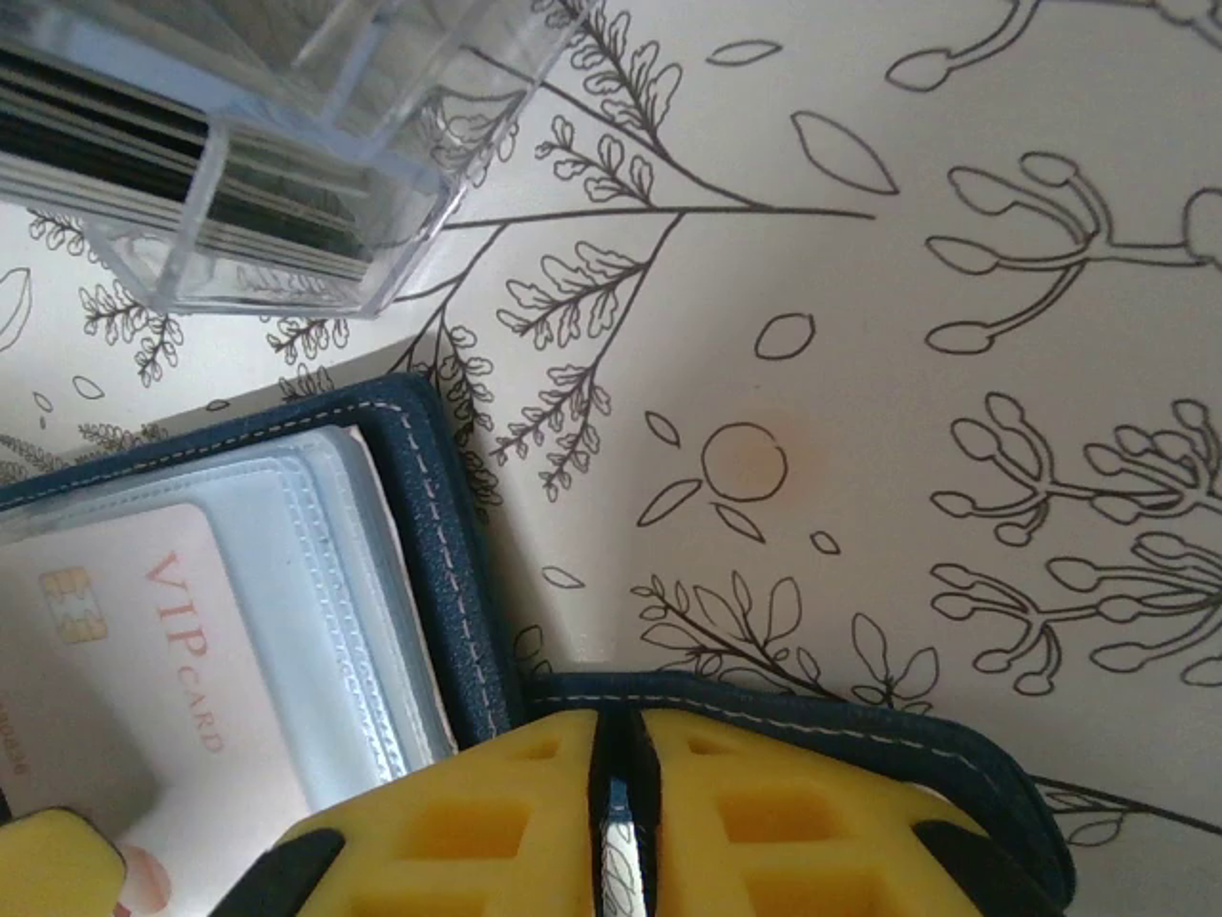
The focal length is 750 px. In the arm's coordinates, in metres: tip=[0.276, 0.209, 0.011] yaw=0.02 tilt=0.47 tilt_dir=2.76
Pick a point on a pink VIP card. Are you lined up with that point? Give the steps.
Pink VIP card: at (163, 652)
Where the gripper would land: (626, 742)
Error right in the image ≈ -0.068 m
Error up in the image ≈ 0.004 m
Image right, in the arm's axes = (cos(yaw), sin(yaw)) = (cos(0.02), sin(0.02)) = (1.000, 0.020)
Image up, in the arm's axes = (-sin(yaw), cos(yaw)) = (-0.020, 1.000)
Move = error right × image right + error up × image up = -0.068 × (1.000, 0.020) + 0.004 × (-0.020, 1.000) = (-0.068, 0.003) m
Goal = tip + move = (0.276, 0.209) + (-0.068, 0.003) = (0.208, 0.212) m
Length of the move = √((-0.068)² + 0.003²) = 0.068 m
Lined up (within 0.02 m)? 0.068 ≥ 0.02, so no
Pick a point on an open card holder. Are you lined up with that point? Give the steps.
Open card holder: at (449, 575)
Where the gripper would land: (626, 742)
Error right in the image ≈ -0.020 m
Error up in the image ≈ 0.021 m
Image right, in the arm's axes = (cos(yaw), sin(yaw)) = (cos(0.02), sin(0.02)) = (1.000, 0.020)
Image up, in the arm's axes = (-sin(yaw), cos(yaw)) = (-0.020, 1.000)
Move = error right × image right + error up × image up = -0.020 × (1.000, 0.020) + 0.021 × (-0.020, 1.000) = (-0.020, 0.021) m
Goal = tip + move = (0.276, 0.209) + (-0.020, 0.021) = (0.256, 0.230) m
Length of the move = √((-0.020)² + 0.021²) = 0.029 m
Lined up (within 0.02 m)? 0.029 ≥ 0.02, so no
